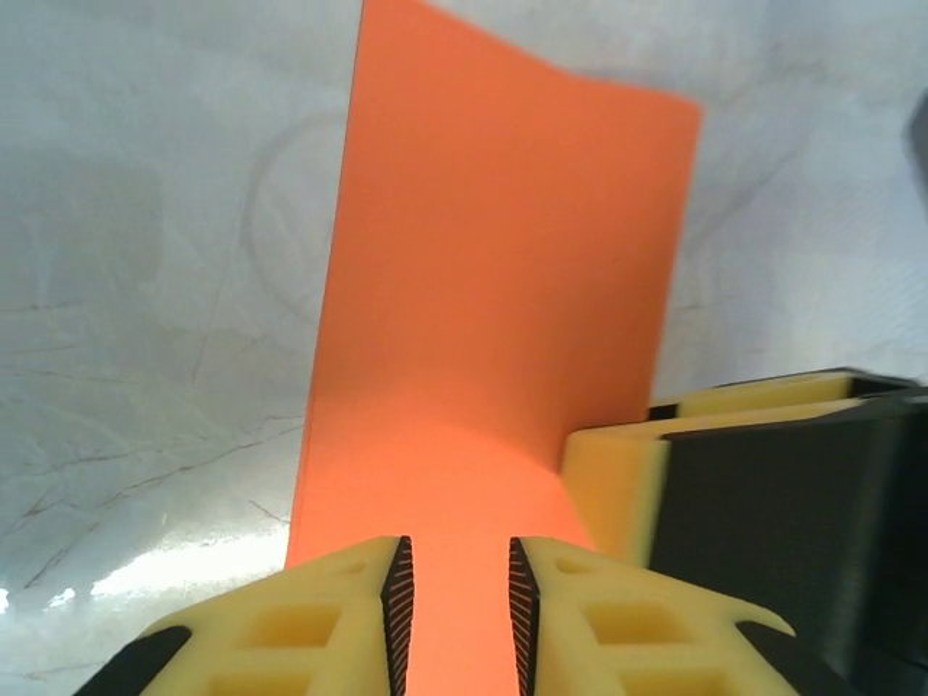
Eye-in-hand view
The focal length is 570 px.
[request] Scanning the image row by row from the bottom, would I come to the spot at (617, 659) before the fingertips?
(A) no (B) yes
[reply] B
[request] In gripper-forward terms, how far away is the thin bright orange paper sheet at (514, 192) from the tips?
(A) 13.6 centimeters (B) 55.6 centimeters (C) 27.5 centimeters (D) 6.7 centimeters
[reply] D
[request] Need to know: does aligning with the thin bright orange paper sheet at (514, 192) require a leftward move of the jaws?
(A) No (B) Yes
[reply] A
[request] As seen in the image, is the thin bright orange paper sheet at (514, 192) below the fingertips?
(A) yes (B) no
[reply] B
